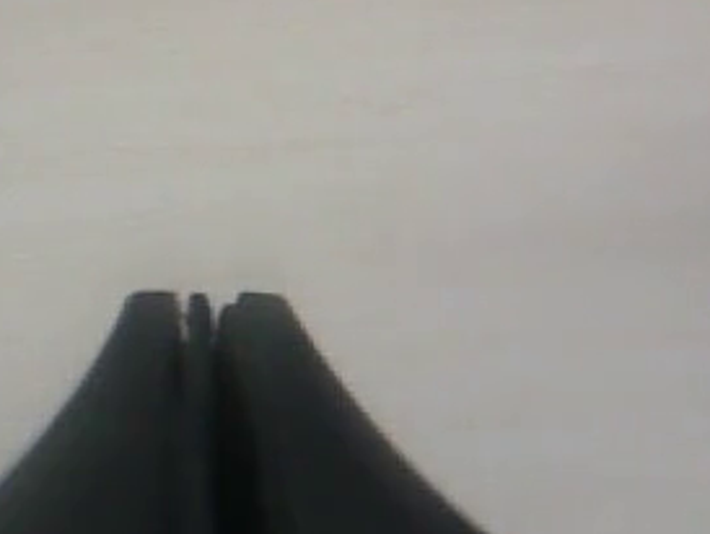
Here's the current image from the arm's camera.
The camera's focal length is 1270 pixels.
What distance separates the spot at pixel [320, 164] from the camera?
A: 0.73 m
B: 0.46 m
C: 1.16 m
B
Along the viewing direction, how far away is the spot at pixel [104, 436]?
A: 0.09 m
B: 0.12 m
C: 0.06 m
A
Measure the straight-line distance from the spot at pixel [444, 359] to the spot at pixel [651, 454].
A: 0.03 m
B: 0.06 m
B
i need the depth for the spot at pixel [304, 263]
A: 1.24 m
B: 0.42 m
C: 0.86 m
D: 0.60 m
B
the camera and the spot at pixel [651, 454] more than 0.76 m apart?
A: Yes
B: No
B
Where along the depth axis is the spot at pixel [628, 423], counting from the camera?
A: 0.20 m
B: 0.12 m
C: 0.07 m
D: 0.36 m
D
